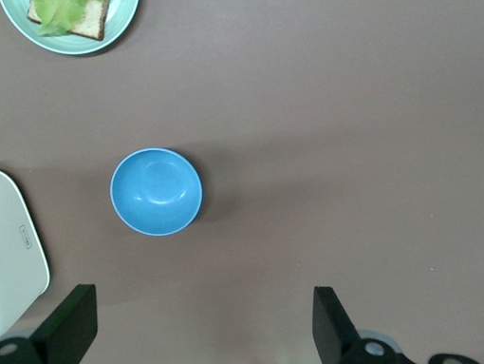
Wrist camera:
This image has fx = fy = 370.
| tool tip to the blue bowl at pixel (156, 184) (mm) | 433 |
